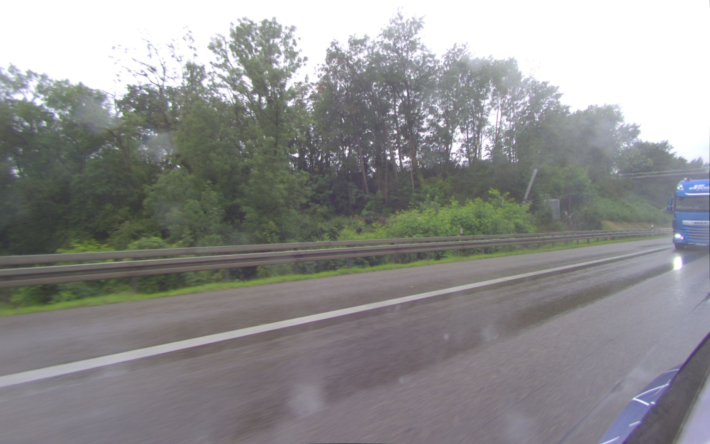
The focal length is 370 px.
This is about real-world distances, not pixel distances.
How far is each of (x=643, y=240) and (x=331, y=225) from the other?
25721mm

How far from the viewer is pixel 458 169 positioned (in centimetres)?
5161

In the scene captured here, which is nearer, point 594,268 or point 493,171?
point 594,268

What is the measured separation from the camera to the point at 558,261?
43.9ft

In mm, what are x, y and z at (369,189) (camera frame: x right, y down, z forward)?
(2810, -3937, 53223)

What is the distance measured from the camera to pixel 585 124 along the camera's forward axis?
56.4 meters

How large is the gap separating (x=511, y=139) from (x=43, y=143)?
5270cm

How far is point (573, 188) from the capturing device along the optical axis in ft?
129

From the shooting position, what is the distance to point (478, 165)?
48531mm

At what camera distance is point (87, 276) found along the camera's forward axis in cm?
698

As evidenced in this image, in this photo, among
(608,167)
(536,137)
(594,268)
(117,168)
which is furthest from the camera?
(608,167)

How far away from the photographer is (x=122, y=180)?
3922 cm

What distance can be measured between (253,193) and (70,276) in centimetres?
1471

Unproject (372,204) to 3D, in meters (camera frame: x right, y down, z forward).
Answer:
(2.78, -1.64, 45.89)

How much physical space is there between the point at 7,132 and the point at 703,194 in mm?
66194

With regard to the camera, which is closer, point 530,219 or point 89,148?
point 530,219

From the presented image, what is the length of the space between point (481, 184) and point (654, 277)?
36155 mm

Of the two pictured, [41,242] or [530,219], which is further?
[41,242]

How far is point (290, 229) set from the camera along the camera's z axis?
2131 centimetres

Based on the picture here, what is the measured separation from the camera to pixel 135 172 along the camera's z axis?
39600 mm

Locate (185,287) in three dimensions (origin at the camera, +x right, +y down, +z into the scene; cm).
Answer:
(-551, 225, 1230)

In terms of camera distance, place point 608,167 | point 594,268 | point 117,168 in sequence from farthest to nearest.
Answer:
point 608,167, point 117,168, point 594,268

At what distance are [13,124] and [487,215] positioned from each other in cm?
4866
